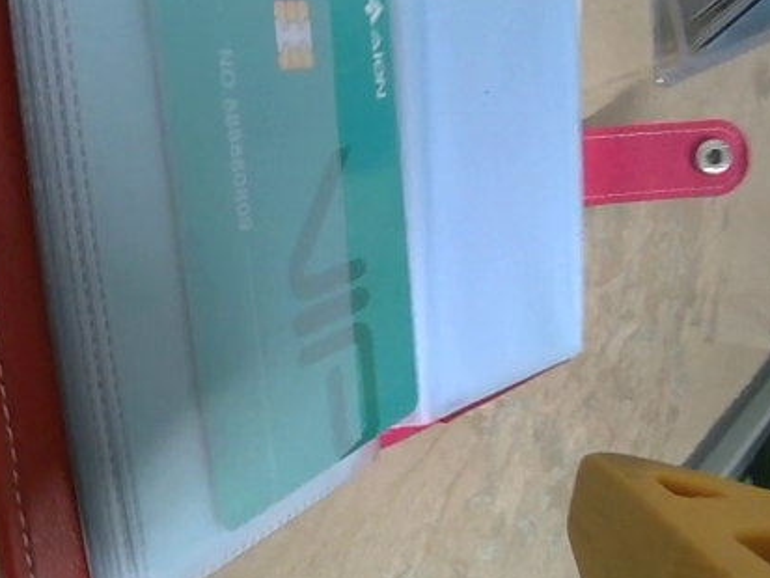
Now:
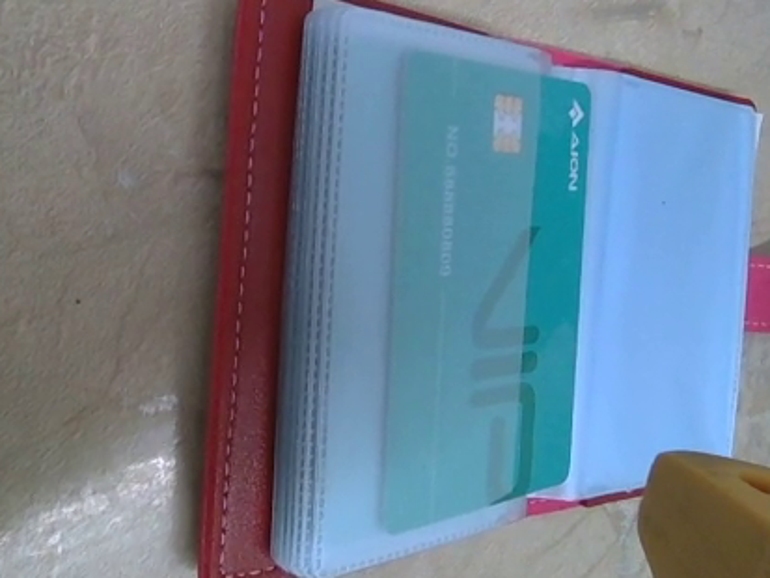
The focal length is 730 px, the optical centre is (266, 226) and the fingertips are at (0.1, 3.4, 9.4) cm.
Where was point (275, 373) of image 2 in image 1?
[56, 396]
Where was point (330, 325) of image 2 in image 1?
[109, 325]
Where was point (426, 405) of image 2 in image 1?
[247, 381]
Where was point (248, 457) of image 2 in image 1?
[46, 499]
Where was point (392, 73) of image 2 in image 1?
out of view
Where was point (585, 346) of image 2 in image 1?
[421, 264]
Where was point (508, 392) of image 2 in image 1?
[340, 337]
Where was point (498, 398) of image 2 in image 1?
[331, 347]
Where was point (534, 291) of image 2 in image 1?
[353, 220]
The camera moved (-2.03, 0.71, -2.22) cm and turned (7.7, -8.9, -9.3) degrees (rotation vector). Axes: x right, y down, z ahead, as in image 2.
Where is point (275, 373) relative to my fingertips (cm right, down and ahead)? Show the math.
In image 1: (56, 396)
Lens distortion: small
Corrected for the turn = (56, 396) rotated by (-7.7, 8.9, 9.3) degrees = (136, 467)
Disparity in x = 136 - 275 = -139 px
Pixels from centre = 136 - 266 = -130 px
Depth = (focal length · move right - pixels from centre · move ahead) / disparity = (730 · (-2.03) - (-130) · (-2.22)) / (-139) = (-1481.9 - 288.6) / (-139) = -1770.5 / (-139) = 12.7 cm
Right of the camera = (x - centre x) · depth / focal length = (275 - 266) · 12.7 / 730 = 0.2 cm
Down from the camera = (y - centre y) · depth / focal length = (373 - 226) · 12.7 / 730 = 2.6 cm
Offset = (right, down, depth) - fingertips = (0.2, 2.6, 12.7) - (0.1, 3.4, 9.4) = (0.1, -0.8, 3.3) cm
Between the fingers? no
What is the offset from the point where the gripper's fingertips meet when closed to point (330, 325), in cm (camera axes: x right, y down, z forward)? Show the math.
In image 1: (109, 325)
Lens distortion: small
Corrected for the turn = (109, 325) rotated by (-7.7, 8.9, 9.3) degrees = (200, 406)
Disparity in x = 200 - 330 = -130 px
Pixels from centre = 200 - 266 = -66 px
Depth = (focal length · move right - pixels from centre · move ahead) / disparity = (730 · (-2.03) - (-66) · (-2.22)) / (-130) = (-1481.9 - 146.52) / (-130) = -1628.42 / (-130) = 12.5 cm
Right of the camera = (x - centre x) · depth / focal length = (330 - 266) · 12.5 / 730 = 1.1 cm
Down from the camera = (y - centre y) · depth / focal length = (325 - 226) · 12.5 / 730 = 1.7 cm
Offset = (right, down, depth) - fingertips = (1.1, 1.7, 12.5) - (0.1, 3.4, 9.4) = (1.0, -1.7, 3.1) cm
Between the fingers? no
